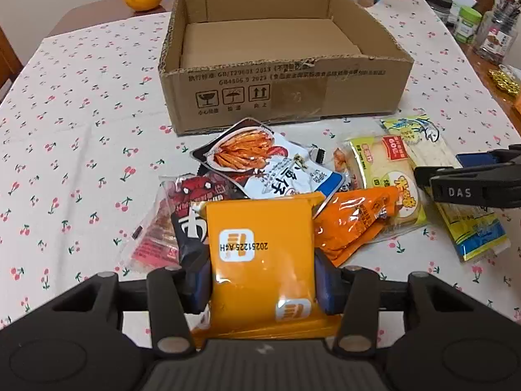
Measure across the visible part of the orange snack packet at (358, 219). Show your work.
True size ≈ 4.5 cm
Opposite edges: (333, 194), (375, 236)
Size in pixels = √((375 − 333)² + (236 − 194)²) = 59 px
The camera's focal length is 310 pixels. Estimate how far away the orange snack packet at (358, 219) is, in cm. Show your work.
Depth = focal length × true size / size in pixels = 310 × 4.5 / 59 = 23.6 cm
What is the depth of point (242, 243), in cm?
13.0
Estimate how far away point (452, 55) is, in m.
0.433
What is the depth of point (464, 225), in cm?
22.9
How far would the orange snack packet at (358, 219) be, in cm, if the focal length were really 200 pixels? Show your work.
Depth = focal length × true size / size in pixels = 200 × 4.5 / 59 = 15.3 cm
